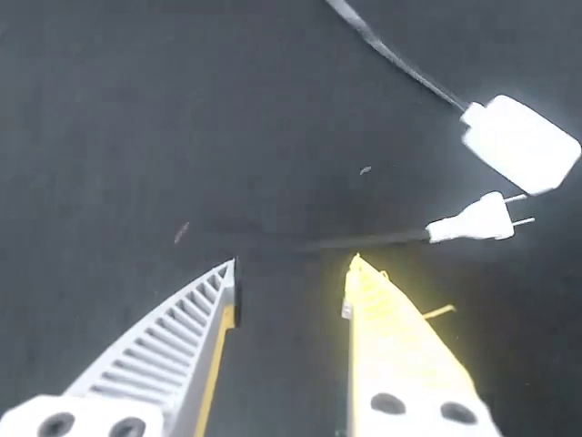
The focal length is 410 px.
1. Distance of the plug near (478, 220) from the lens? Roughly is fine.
21 centimeters from the camera.
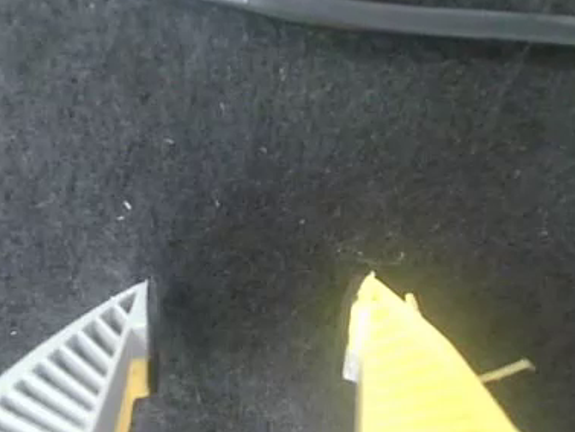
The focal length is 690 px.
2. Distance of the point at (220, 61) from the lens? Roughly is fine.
12 centimeters from the camera.
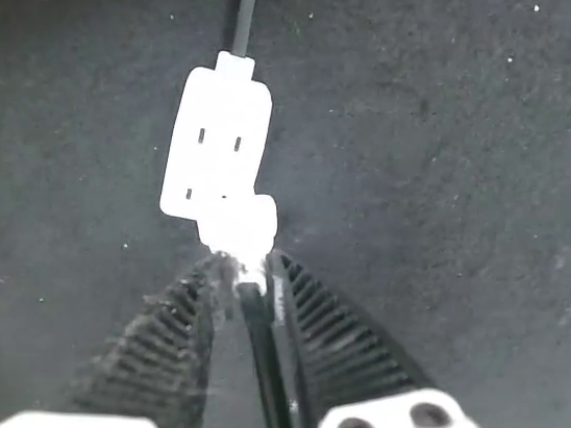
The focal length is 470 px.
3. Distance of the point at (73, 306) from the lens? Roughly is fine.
19 centimeters from the camera.
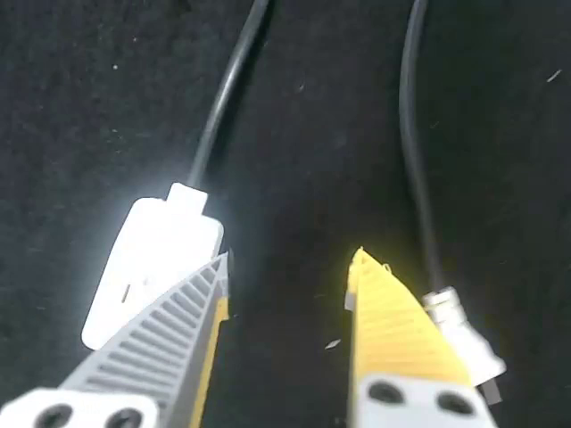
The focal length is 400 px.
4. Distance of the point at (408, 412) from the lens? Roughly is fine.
7 centimeters from the camera.
